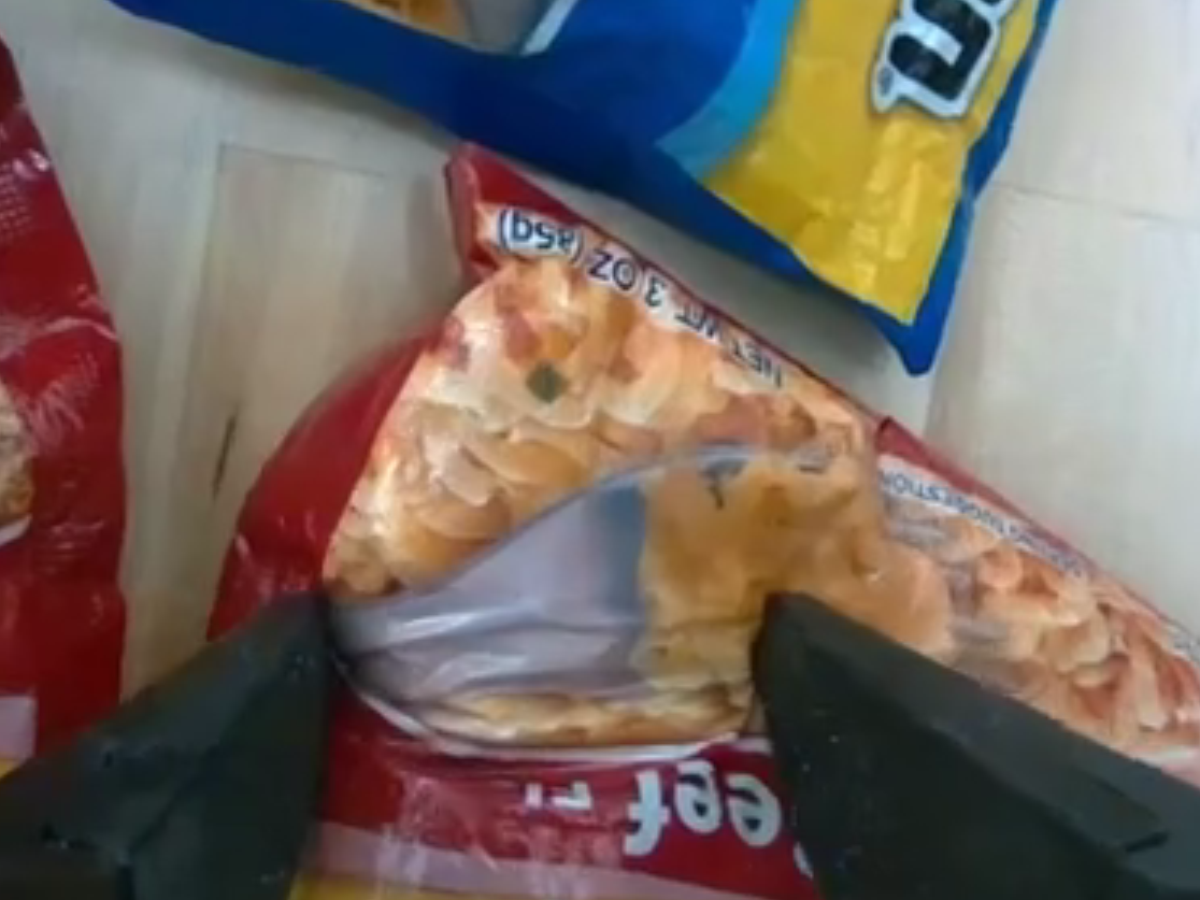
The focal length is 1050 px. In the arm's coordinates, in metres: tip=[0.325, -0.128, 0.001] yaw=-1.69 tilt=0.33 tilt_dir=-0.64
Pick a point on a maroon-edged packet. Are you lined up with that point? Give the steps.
Maroon-edged packet: at (701, 566)
Spot straight below the gripper: (545, 640)
Gap right in the picture ~ 0.010 m
Gap up in the picture ~ 0.010 m
Picture right, in the arm's axes = (cos(yaw), sin(yaw)) = (cos(-1.69), sin(-1.69)) = (-0.119, -0.993)
Picture up, in the arm's axes = (-sin(yaw), cos(yaw)) = (0.993, -0.119)
Move = gap right * picture right + gap up * picture up = 0.010 * (-0.119, -0.993) + 0.010 * (0.993, -0.119) = (0.009, -0.011) m
Goal = tip + move = (0.325, -0.128) + (0.009, -0.011) = (0.334, -0.139) m
Length of the move = sqrt(0.009**2 + (-0.011)**2) = 0.014 m
Lined up (within 0.02 m)? 0.014 < 0.02, so yes
